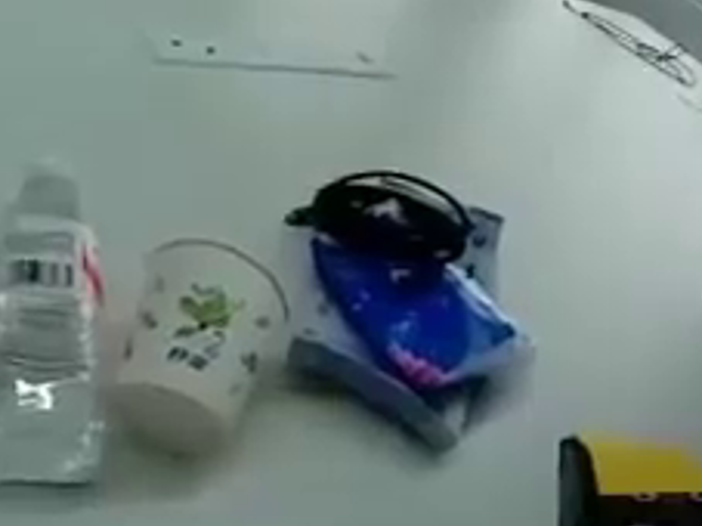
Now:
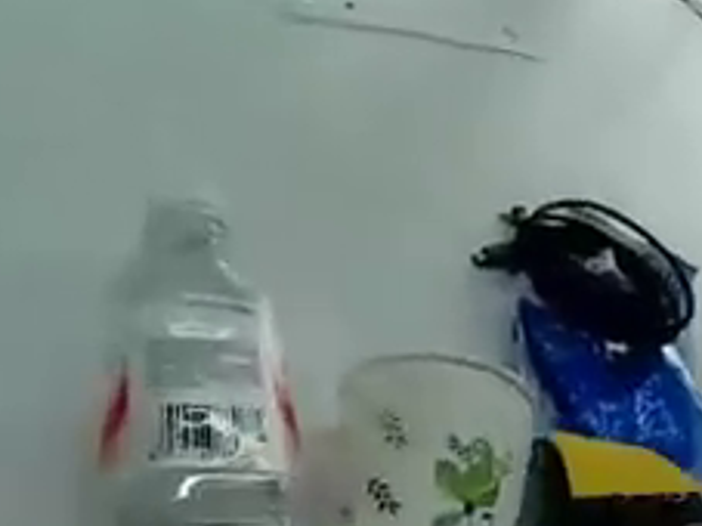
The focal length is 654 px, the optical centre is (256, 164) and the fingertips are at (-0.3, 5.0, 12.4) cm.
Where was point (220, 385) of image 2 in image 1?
[47, 252]
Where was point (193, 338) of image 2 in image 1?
[34, 231]
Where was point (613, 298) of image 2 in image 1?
[392, 232]
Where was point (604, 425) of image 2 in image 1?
[379, 321]
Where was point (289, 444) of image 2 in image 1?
[93, 296]
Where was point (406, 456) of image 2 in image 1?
[164, 296]
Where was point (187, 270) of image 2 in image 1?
[37, 198]
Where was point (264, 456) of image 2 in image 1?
[72, 293]
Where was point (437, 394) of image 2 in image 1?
[193, 263]
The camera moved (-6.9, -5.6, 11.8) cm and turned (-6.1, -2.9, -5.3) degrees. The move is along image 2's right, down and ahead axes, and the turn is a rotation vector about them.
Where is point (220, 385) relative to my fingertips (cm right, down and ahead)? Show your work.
Match in image 1: (47, 252)
Lens distortion: small
Without the rotation = (47, 252) rotated by (6.1, 2.9, 5.3) degrees = (80, 163)
Disparity in y = 163 - 385 = -222 px
Pixels from centre = 163 - 164 = -1 px
Depth = (focal length * move down - pixels from centre * move ahead) / disparity = (654 * (-5.6) - (-1) * 11.8) / (-222) = (-3662.4 - (-11.8)) / (-222) = -3650.6 / (-222) = 16.4 cm
Right of the camera ≈ -0.9 cm
Down from the camera ≈ 5.8 cm
From the fingertips = (right, down, depth) - fingertips = (-0.9, 5.8, 16.4) - (-0.3, 5.0, 12.4) = (-0.6, 0.8, 4.0) cm
Would closing now pinch that exact spot? no
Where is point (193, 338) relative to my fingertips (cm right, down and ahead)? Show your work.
Match in image 1: (34, 231)
Lens distortion: small
Without the rotation = (34, 231) rotated by (6.1, 2.9, 5.3) degrees = (69, 142)
Disparity in y = 142 - 338 = -196 px
Pixels from centre = 142 - 164 = -22 px
Depth = (focal length * move down - pixels from centre * move ahead) / disparity = (654 * (-5.6) - (-22) * 11.8) / (-196) = (-3662.4 - (-259.6)) / (-196) = -3402.8 / (-196) = 17.4 cm
Right of the camera = (x - centre x) * depth / focal length = (193 - 256) * 17.4 / 654 = -1.7 cm
Down from the camera = (y - centre y) * depth / focal length = (338 - 164) * 17.4 / 654 = 4.6 cm
From the fingertips = (right, down, depth) - fingertips = (-1.7, 4.6, 17.4) - (-0.3, 5.0, 12.4) = (-1.4, -0.4, 5.0) cm
Would closing now pinch that exact spot? no
